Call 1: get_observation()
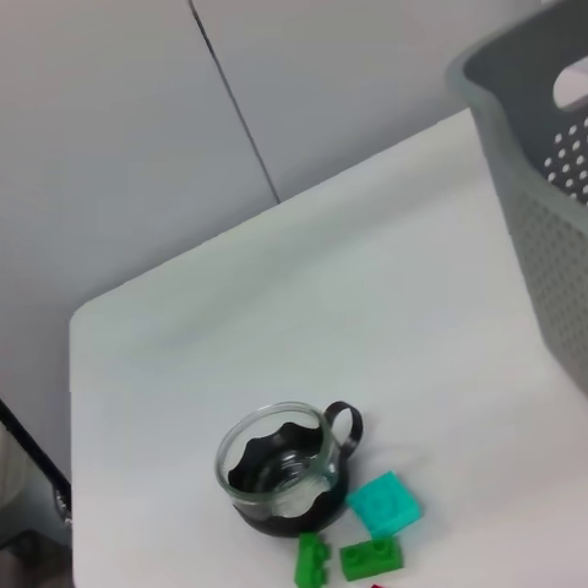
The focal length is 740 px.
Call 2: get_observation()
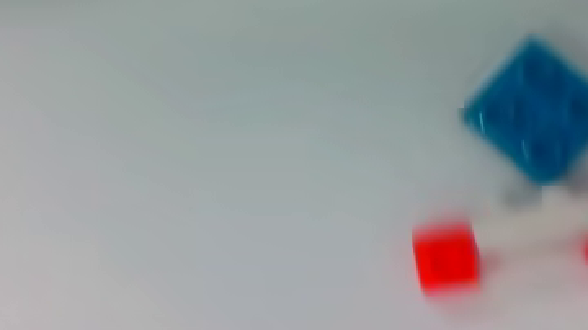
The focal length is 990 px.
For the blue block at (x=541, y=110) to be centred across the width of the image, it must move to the left.
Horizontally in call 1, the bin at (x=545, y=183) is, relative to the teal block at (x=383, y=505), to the right.
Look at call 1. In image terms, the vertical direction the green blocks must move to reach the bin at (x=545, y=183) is up.
